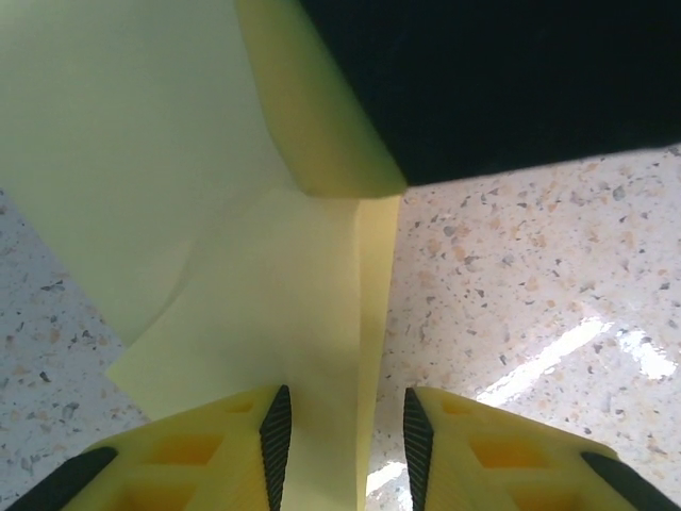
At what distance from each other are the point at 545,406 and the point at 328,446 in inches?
2.37

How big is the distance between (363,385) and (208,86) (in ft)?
0.304

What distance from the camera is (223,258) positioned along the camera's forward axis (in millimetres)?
114

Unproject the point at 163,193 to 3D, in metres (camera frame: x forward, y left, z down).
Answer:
(0.115, 0.050, -0.017)

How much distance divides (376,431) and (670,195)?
0.331 ft

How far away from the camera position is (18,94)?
117 mm

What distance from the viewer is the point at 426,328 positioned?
0.112 m

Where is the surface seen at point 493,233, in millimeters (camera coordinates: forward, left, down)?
(111, -41, -6)

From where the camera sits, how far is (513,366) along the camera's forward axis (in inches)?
4.38

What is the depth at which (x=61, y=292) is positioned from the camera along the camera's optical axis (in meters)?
0.118

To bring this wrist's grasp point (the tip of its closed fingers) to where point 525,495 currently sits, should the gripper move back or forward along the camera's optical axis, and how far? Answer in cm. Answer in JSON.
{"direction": "back", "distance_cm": 3.7}

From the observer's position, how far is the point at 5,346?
0.390 feet

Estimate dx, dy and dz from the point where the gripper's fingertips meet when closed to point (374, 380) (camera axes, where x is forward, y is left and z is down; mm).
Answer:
(20, -8, 0)

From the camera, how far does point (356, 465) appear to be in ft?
0.373

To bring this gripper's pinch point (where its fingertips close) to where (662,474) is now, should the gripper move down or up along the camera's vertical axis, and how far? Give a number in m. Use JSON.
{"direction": "down", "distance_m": 0.024}

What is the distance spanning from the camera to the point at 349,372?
0.370 ft

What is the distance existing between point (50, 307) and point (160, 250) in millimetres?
37

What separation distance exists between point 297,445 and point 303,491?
1.4 centimetres

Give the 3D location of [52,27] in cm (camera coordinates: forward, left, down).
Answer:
(11.5, 8.1, -6.4)

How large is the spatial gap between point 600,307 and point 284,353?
3.39 inches

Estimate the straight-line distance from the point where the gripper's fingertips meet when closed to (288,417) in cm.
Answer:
1.3

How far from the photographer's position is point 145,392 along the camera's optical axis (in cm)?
11.7
